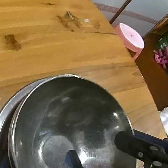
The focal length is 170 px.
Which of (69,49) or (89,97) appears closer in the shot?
(89,97)

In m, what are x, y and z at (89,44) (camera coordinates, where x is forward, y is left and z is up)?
(0.295, -0.012, 0.070)

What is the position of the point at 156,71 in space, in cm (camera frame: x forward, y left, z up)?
(186.4, -87.2, 17.0)

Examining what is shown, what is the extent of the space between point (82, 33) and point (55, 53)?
86 mm

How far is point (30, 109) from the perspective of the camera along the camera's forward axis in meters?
0.132

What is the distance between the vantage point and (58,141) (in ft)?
0.529

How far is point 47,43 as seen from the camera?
0.248m

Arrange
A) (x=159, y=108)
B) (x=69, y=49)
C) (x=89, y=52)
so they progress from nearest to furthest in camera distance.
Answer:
(x=69, y=49) < (x=89, y=52) < (x=159, y=108)

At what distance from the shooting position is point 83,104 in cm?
17.0

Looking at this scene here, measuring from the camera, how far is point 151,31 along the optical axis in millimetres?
1924

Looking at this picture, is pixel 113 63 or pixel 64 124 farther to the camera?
pixel 113 63

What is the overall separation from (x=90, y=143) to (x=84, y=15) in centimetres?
27.1

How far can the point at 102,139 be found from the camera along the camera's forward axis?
0.169 m

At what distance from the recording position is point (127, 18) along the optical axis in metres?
1.414

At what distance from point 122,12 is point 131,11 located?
0.362 feet

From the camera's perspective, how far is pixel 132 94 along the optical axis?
29.3 centimetres

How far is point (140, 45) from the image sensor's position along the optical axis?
4.036 ft

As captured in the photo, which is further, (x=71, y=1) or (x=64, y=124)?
(x=71, y=1)

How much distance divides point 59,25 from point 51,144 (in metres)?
0.207

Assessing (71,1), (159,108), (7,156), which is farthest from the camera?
(159,108)

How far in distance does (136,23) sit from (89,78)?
1546 millimetres

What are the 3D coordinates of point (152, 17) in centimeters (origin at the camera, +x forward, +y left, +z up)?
(157.1, -75.1, 70.7)

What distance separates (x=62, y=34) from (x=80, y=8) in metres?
0.119
